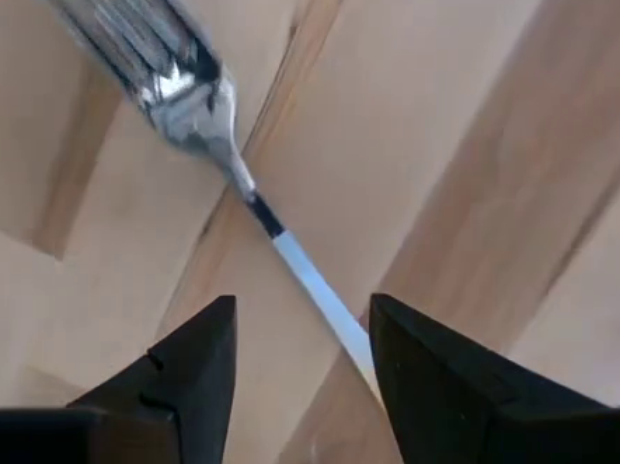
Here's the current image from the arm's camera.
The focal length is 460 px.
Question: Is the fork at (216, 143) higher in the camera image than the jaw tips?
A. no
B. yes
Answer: B.

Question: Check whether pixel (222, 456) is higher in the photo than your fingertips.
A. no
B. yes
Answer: A.

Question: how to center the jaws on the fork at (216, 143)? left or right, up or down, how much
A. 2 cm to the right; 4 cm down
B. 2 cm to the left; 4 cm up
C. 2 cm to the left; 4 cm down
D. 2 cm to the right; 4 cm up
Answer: B.

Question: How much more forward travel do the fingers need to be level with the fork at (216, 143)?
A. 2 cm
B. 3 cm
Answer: B.

